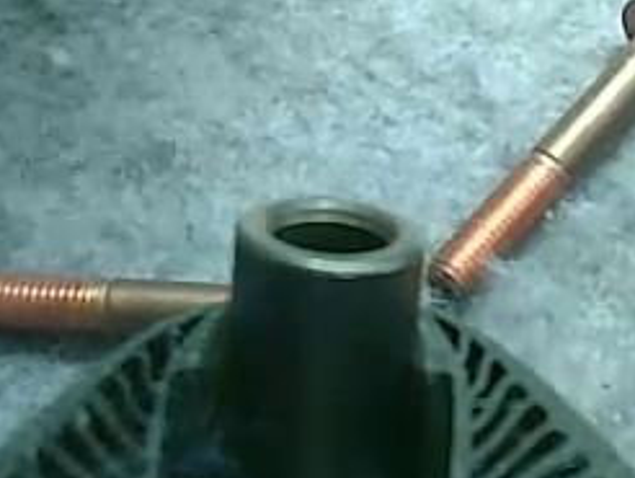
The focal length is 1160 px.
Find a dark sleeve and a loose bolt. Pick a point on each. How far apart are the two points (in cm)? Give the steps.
Dark sleeve: at (326, 399), depth: about 11.2 cm
Loose bolt: at (78, 301), depth: about 18.9 cm
Gap across the image: about 4.4 cm
Depth gap = 18.9 - 11.2 = 7.7 cm
Distance = sqrt(gap across the image^2 + depth gap^2) = sqrt(4.4^2 + 7.7^2) = 8.9 cm
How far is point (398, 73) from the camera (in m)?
0.225
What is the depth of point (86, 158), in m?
0.211
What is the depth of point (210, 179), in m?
0.210
